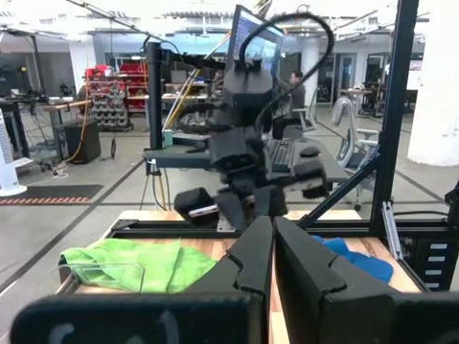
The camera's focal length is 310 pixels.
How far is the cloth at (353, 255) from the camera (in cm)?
66.0
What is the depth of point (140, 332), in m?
0.036
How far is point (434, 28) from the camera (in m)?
3.077
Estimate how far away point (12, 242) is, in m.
2.250
